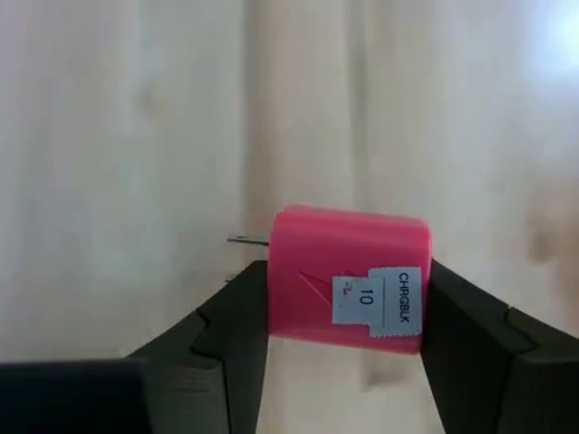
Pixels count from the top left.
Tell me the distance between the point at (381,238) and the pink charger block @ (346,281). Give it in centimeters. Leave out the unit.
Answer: 1.4
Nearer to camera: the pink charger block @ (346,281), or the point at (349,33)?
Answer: pink charger block @ (346,281)
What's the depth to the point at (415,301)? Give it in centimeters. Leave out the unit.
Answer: 9.0
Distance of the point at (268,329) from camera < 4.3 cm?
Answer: No
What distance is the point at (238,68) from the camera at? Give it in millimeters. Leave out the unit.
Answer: 160
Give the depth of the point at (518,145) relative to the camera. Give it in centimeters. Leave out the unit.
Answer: 17.7
